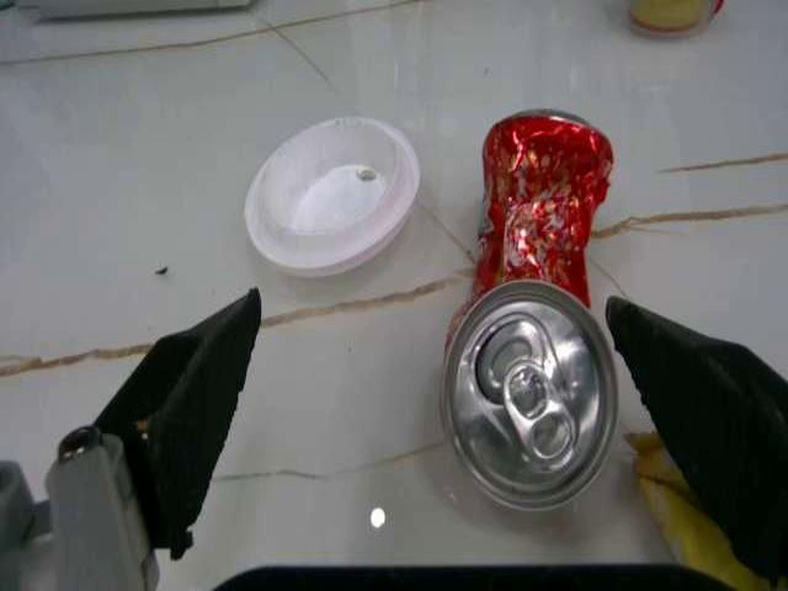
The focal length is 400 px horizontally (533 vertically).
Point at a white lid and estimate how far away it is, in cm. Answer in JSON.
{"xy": [329, 200], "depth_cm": 22.8}
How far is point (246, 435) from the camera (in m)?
0.166
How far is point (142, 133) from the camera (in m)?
0.310
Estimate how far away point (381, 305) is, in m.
0.193
